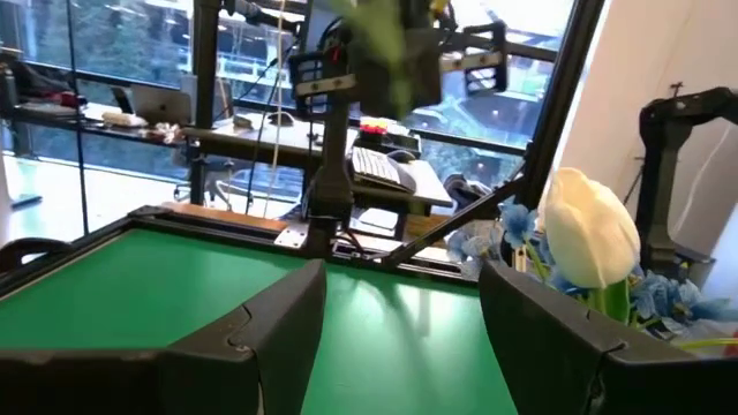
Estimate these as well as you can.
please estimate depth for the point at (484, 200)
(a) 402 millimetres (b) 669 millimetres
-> (b)
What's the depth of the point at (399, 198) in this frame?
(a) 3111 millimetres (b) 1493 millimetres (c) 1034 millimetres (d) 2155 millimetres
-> (c)
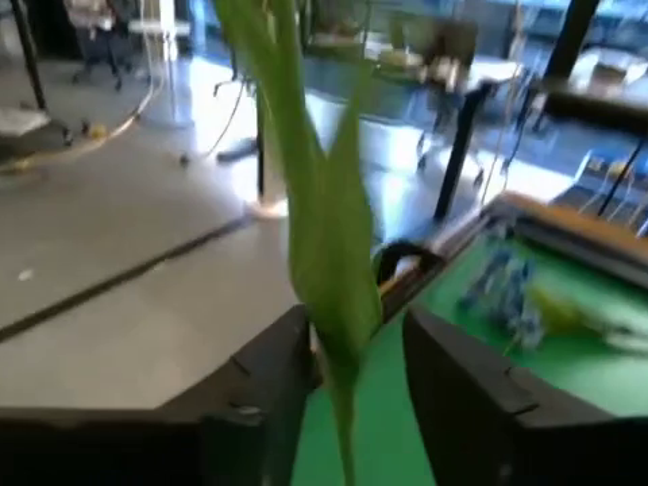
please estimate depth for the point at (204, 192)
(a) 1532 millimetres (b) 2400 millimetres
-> (b)
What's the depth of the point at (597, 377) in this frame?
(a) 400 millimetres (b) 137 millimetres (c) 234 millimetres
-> (a)
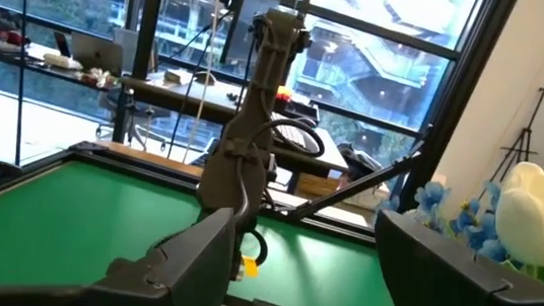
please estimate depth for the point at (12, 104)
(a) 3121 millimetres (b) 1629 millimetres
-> (a)
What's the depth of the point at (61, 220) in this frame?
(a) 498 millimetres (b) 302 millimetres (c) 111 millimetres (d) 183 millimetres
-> (a)
